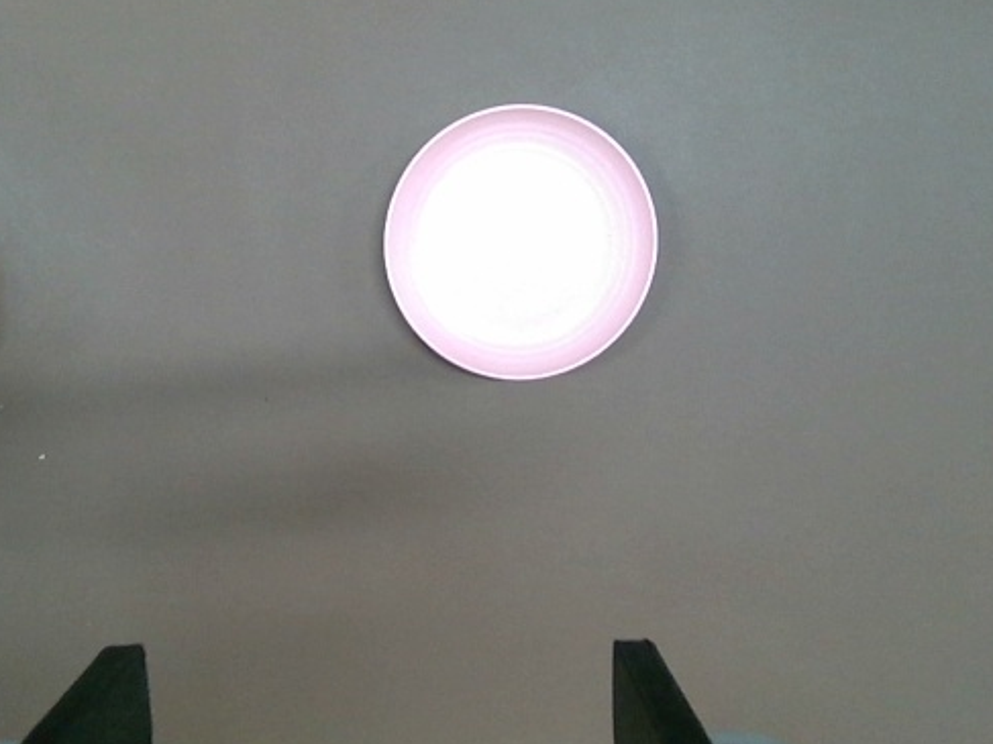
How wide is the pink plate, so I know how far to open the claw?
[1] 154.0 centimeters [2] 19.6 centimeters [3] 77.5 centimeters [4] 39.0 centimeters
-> [2] 19.6 centimeters
